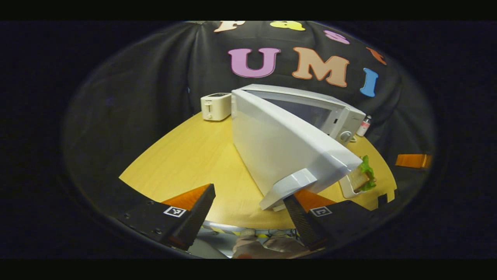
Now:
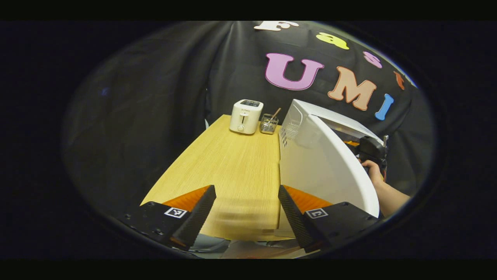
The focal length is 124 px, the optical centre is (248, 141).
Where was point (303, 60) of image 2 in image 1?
[260, 49]
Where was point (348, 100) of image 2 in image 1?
[319, 78]
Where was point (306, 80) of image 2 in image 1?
[267, 66]
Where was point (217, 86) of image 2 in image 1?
[195, 86]
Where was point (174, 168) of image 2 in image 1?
[151, 148]
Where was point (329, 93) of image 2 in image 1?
[294, 73]
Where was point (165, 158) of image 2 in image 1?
hidden
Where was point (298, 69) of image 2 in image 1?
[258, 58]
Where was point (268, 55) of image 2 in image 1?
[229, 52]
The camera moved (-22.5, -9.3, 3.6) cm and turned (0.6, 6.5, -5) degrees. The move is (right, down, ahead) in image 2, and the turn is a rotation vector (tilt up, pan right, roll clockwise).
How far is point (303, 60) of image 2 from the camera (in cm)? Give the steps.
Match in image 1: (260, 49)
Lens distortion: too large to triangulate
Estimated depth ≈ 49.5 cm
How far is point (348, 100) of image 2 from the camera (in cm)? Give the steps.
Match in image 1: (319, 78)
Lens distortion: too large to triangulate
Estimated depth ≈ 54.1 cm
